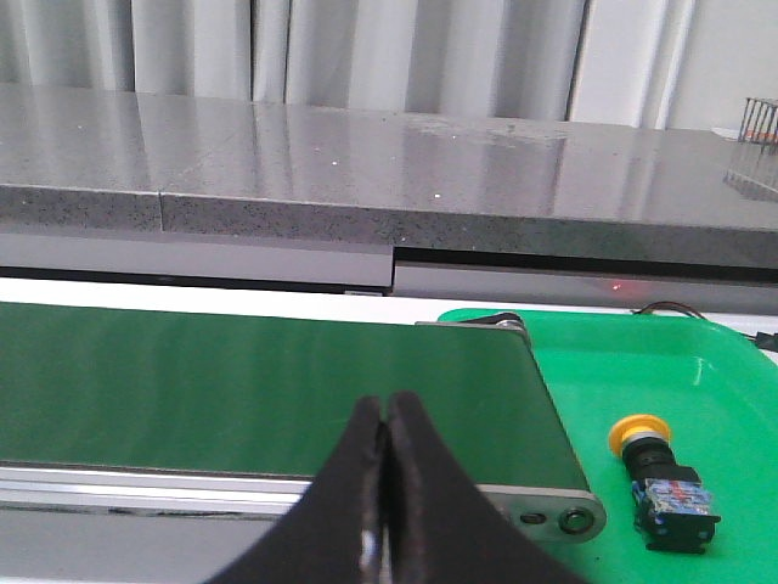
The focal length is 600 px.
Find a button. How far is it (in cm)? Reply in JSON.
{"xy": [663, 481], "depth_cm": 34.0}
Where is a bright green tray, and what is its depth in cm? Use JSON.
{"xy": [717, 366], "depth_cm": 49.9}
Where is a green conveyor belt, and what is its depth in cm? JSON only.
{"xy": [244, 383], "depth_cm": 33.2}
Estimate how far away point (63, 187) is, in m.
0.554
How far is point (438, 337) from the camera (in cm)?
39.3
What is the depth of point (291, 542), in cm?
6.7
